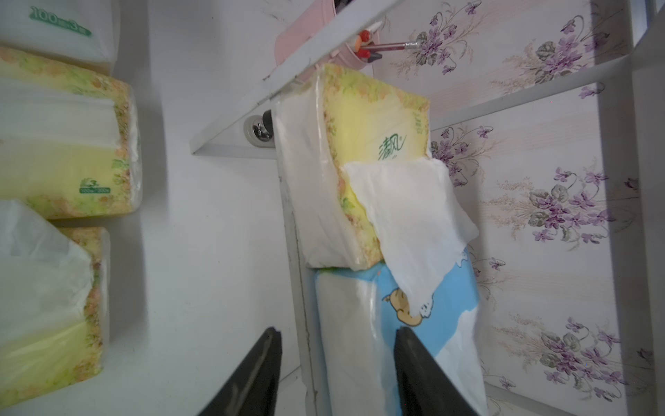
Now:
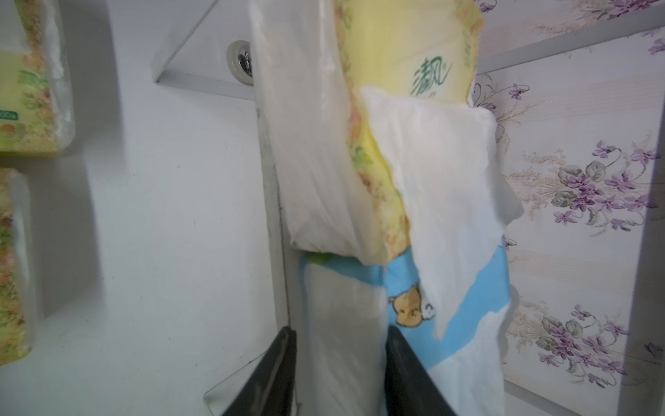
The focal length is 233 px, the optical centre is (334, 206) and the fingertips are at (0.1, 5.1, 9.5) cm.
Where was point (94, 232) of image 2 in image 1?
[143, 273]
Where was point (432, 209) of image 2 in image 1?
[399, 235]
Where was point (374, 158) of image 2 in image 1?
[355, 204]
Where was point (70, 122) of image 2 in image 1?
[139, 191]
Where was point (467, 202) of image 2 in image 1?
[430, 226]
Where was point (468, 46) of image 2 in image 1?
[418, 121]
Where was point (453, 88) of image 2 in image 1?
[410, 149]
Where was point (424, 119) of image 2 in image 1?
[389, 174]
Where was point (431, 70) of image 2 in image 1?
[391, 143]
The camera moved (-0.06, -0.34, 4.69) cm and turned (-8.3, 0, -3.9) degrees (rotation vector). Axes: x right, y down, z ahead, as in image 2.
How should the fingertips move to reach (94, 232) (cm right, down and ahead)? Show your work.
Match in image 1: (143, 273)
Lens distortion: small
Without the rotation = (143, 273) rotated by (8.3, 0, 3.9) degrees = (145, 225)
Parallax in x = 145 − 94 = 51 px
Pixels from centre = 145 − 334 = -189 px
Depth = (focal length × move right − pixels from centre × move ahead) / parallax = (233 × (-0.06) − (-189) × 4.69) / 51 = (-13.98 − (-886.41)) / 51 = 872.43 / 51 = 17.1 cm
Right of the camera = (x − centre x) × depth / focal length = (94 − 334) × 17.1 / 233 = -17.6 cm
Down from the camera = (y − centre y) × depth / focal length = (232 − 206) × 17.1 / 233 = 1.9 cm
Offset = (right, down, depth) − fingertips = (-17.6, 1.9, 17.1) − (0.1, 5.1, 9.5) = (-17.7, -3.2, 7.6) cm
Between the fingers? no
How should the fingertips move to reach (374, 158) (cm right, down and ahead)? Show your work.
Match in image 1: (355, 204)
Lens distortion: small, but non-square pixels can throw off triangulation
Depth ≈ 7.8 cm
Right of the camera = (x − centre x) × depth / focal length = (374 − 334) × 7.8 / 233 = 1.3 cm
Down from the camera = (y − centre y) × depth / focal length = (158 − 206) × 7.8 / 233 = -1.6 cm
Offset = (right, down, depth) − fingertips = (1.3, -1.6, 7.8) − (0.1, 5.1, 9.5) = (1.2, -6.7, -1.7) cm
Between the fingers? no
